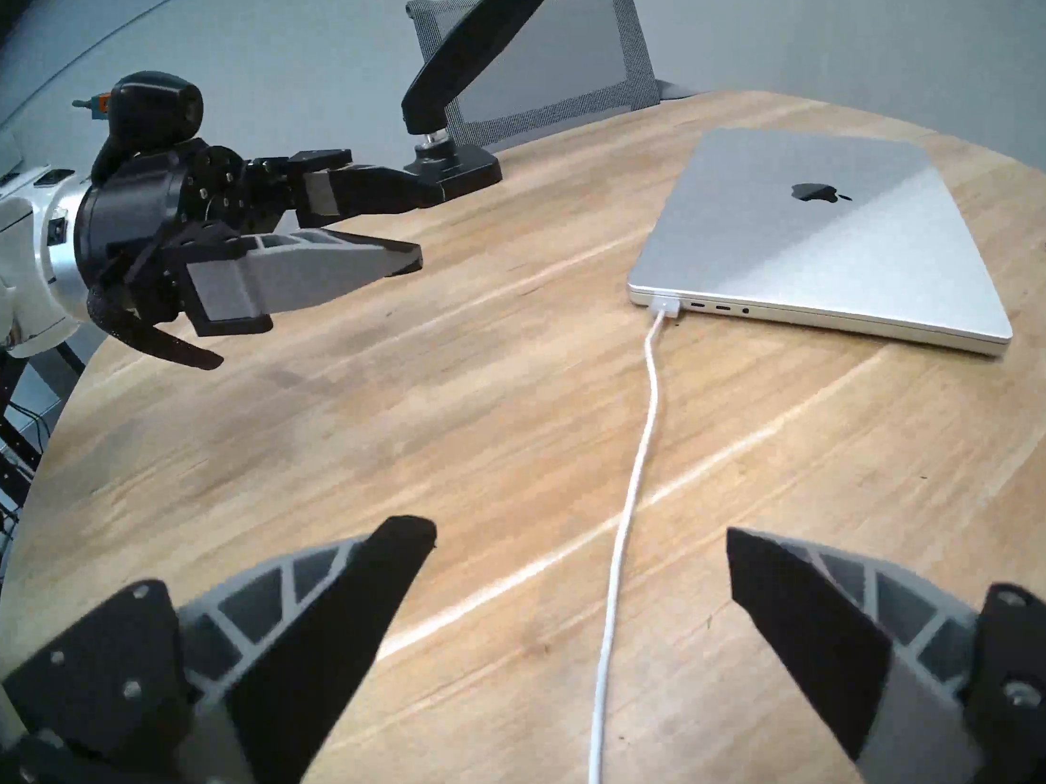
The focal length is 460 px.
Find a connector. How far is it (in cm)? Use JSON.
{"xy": [664, 303], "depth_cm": 27.1}
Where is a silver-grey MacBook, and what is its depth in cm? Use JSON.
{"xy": [828, 231], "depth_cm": 29.4}
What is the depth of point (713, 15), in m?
1.711
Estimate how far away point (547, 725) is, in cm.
14.5
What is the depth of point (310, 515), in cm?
21.7
